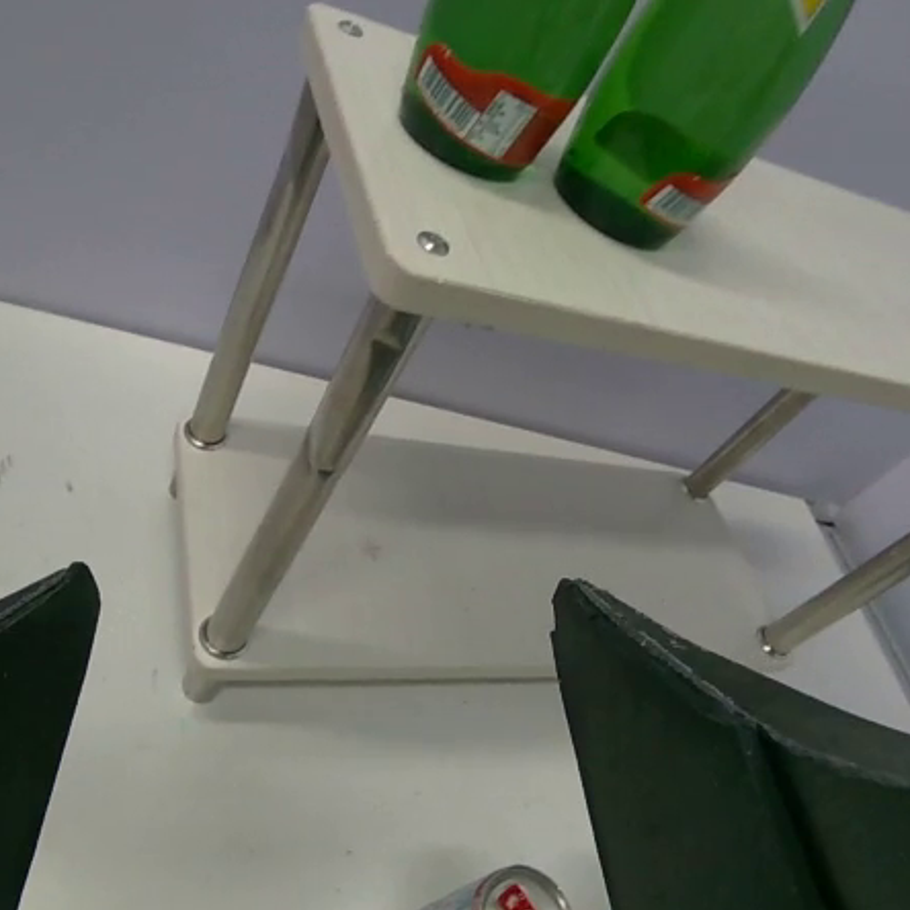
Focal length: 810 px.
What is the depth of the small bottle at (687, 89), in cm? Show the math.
True size ≈ 6.4 cm
Opposite edges: (621, 45), (762, 139)
Size in pixels = √((762 − 621)² + (139 − 45)²) = 169 px
Distance = focal length × true size / size in pixels = 810 × 6.4 / 169 = 30.7 cm
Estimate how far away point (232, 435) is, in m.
0.57
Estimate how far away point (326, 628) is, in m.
0.50
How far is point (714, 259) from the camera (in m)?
0.36
